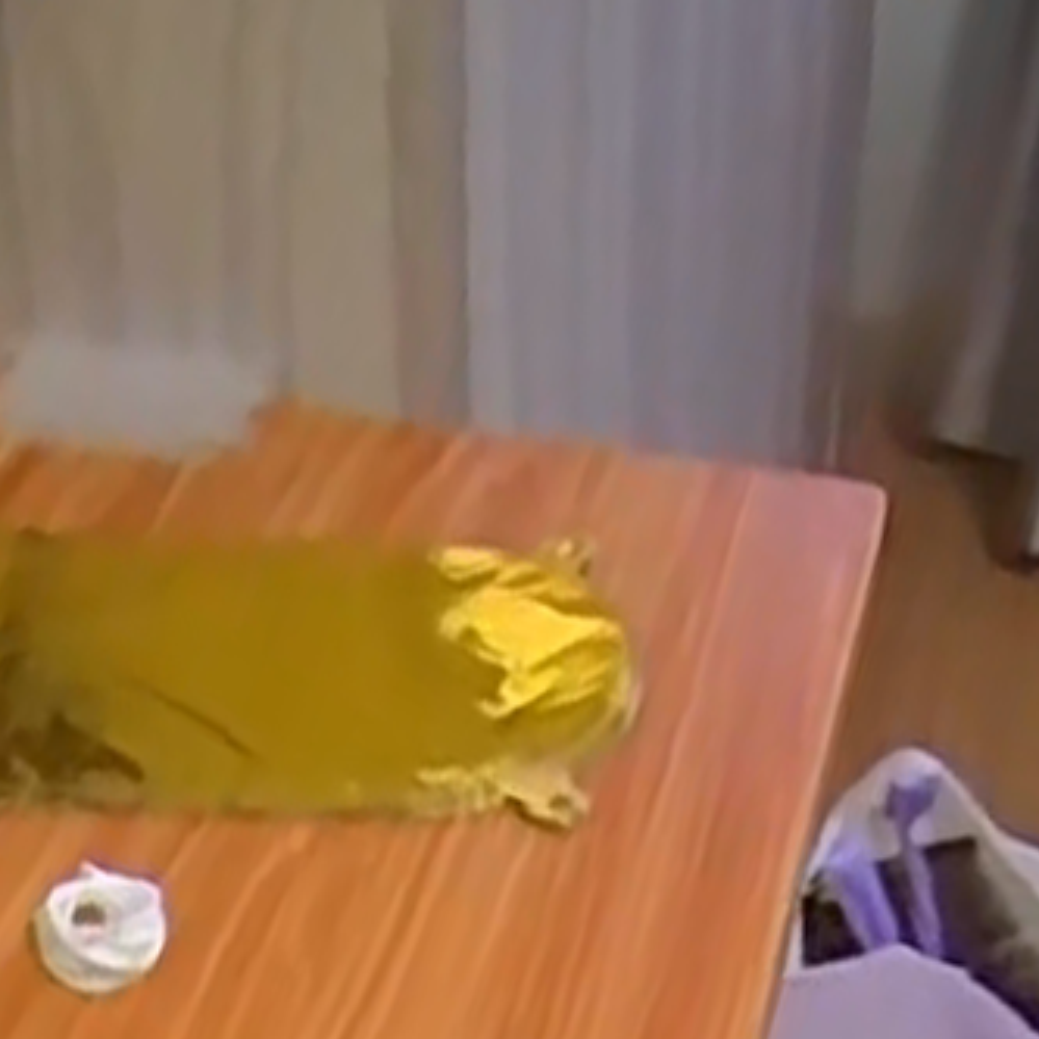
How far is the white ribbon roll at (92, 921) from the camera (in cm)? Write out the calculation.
Endpoints: (31, 929), (169, 929)
True size ~ 3.1 cm
Size in the image = 169 - 31 = 138 px
Focal length ~ 2500 px
Distance from the camera = focal length * true size / size in the image = 2500 * 3.1 / 138 = 56.2 cm
